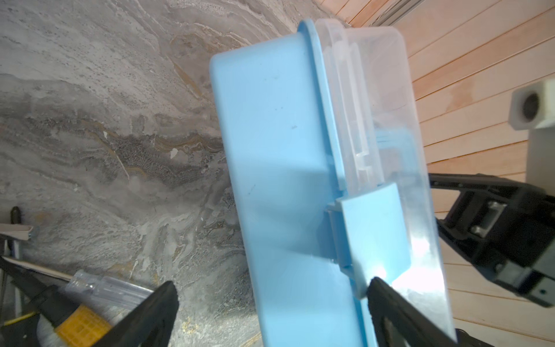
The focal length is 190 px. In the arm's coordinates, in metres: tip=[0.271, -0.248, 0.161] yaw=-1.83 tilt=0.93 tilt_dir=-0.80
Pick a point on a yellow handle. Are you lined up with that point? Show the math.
Yellow handle: at (81, 326)
Where the gripper would land if lowered straight down: (190, 263)
Offset right in the image ≈ -0.080 m
Offset up in the image ≈ -0.037 m
Image right, in the arm's axes = (cos(yaw), sin(yaw)) = (cos(-1.83), sin(-1.83)) = (-0.256, -0.967)
Image up, in the arm's axes = (-sin(yaw), cos(yaw)) = (0.967, -0.256)
Move = offset right · image right + offset up · image up = -0.080 · (-0.256, -0.967) + (-0.037) · (0.967, -0.256) = (-0.015, 0.087) m
Goal = tip + move = (0.271, -0.248) + (-0.015, 0.087) = (0.256, -0.161) m
Length of the move = √((-0.015)² + 0.087²) = 0.088 m
Lined up (within 0.02 m)? 0.088 ≥ 0.02, so no
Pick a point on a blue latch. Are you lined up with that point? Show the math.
Blue latch: at (372, 231)
Where the gripper would land if lowered straight down: (190, 263)
Offset right in the image ≈ 0.047 m
Offset up in the image ≈ 0.026 m
Image right, in the arm's axes = (cos(yaw), sin(yaw)) = (cos(-1.83), sin(-1.83)) = (-0.256, -0.967)
Image up, in the arm's axes = (-sin(yaw), cos(yaw)) = (0.967, -0.256)
Move = offset right · image right + offset up · image up = 0.047 · (-0.256, -0.967) + 0.026 · (0.967, -0.256) = (0.013, -0.052) m
Goal = tip + move = (0.271, -0.248) + (0.013, -0.052) = (0.284, -0.300) m
Length of the move = √(0.013² + (-0.052)²) = 0.054 m
Lined up (within 0.02 m)? 0.054 ≥ 0.02, so no
